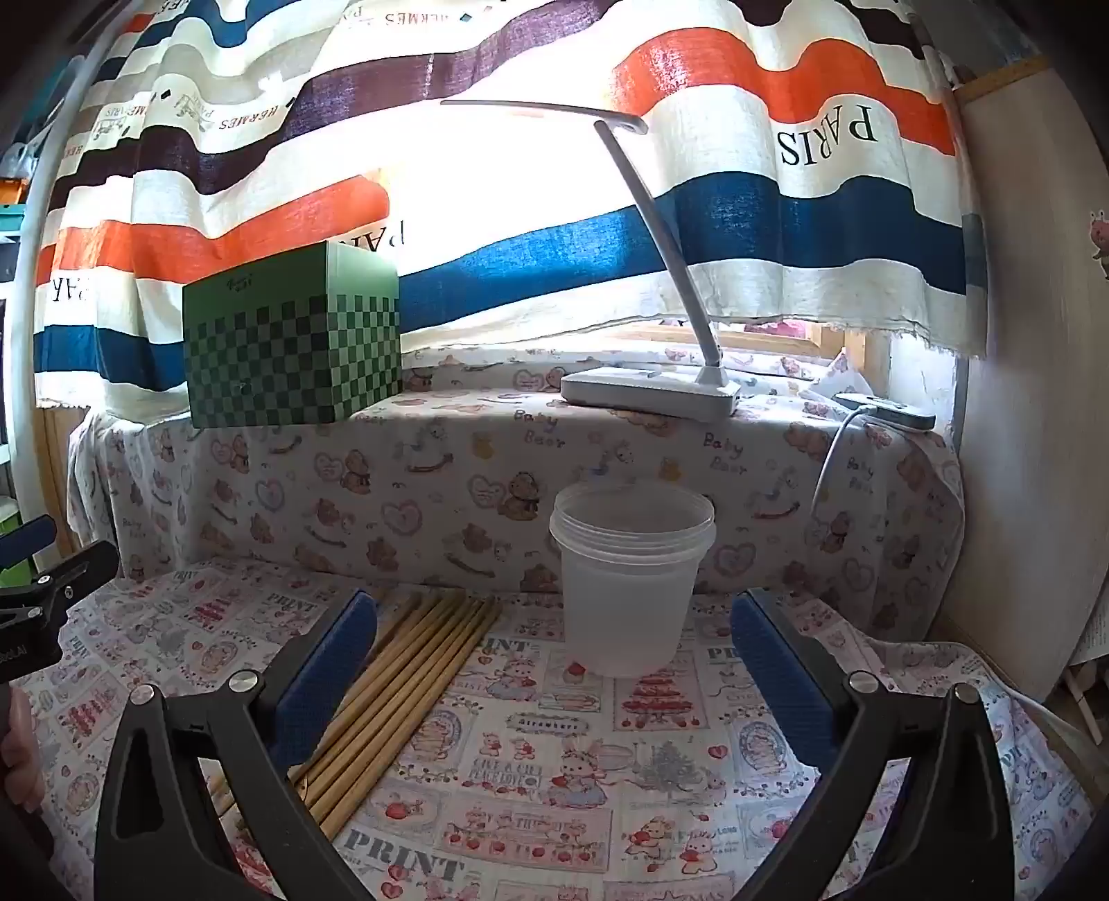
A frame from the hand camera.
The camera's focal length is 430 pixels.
**Question:** Estimate, in the real 3D scene, the distance from the cup at <628, 583> to the chopsticks at <409, 687>. A rough figure will do. Use a full sentence.
**Answer:** The distance from the cup at <628, 583> to the chopsticks at <409, 687> is 144 millimeters.

**Question:** Before I do anything, I need to know how wide the cup at <628, 583> is. A rough figure will do. Use a full sentence.
**Answer:** The breadth of the cup at <628, 583> is about 77 millimeters.

